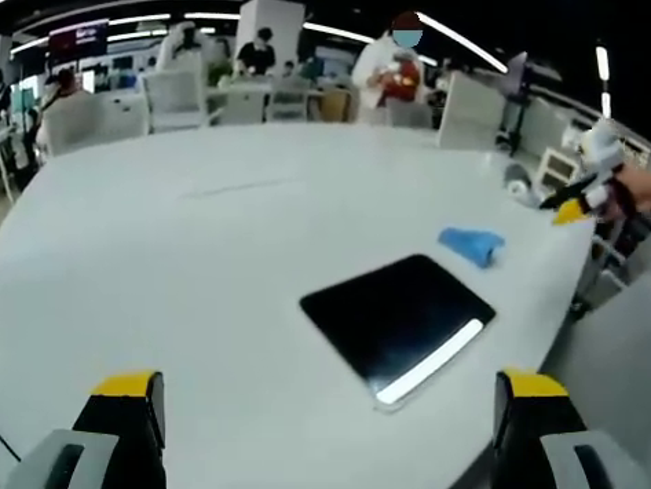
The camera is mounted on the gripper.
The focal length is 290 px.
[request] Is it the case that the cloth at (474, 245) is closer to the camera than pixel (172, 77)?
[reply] Yes
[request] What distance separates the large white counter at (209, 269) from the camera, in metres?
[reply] Approx. 0.360 metres
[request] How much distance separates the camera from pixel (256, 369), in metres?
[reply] Approx. 0.251 metres
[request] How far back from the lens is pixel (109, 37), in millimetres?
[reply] Approx. 2954 millimetres
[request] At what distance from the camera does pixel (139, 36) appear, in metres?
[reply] Approx. 3.206 metres
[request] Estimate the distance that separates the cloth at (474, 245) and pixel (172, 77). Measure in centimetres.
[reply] Approx. 187.6 centimetres
